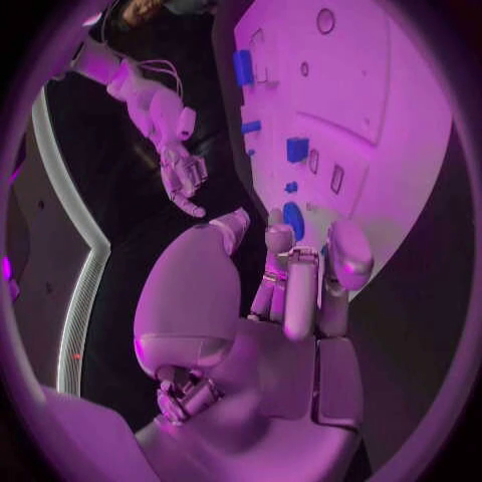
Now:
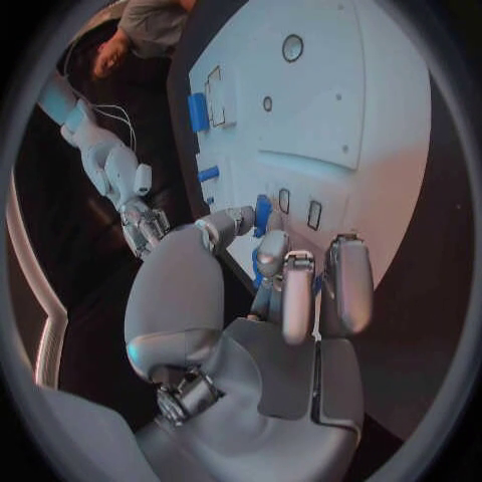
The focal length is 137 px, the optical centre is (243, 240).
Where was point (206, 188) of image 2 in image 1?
[248, 140]
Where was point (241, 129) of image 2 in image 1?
[282, 88]
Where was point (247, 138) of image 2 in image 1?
[287, 98]
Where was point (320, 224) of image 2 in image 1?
[341, 189]
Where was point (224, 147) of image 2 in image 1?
[267, 103]
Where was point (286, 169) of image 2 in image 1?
[318, 132]
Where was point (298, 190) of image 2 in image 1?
[326, 153]
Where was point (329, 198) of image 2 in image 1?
[351, 166]
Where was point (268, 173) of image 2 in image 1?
[302, 133]
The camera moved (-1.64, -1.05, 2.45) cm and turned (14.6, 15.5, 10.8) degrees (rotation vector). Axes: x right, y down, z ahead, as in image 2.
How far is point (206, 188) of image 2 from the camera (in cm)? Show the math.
Same point in image 1: (248, 140)
Lens distortion: too large to triangulate
Estimated depth ≈ 32.1 cm
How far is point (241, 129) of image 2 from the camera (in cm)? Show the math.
Same point in image 1: (282, 88)
Lens distortion: too large to triangulate
Estimated depth ≈ 15.8 cm
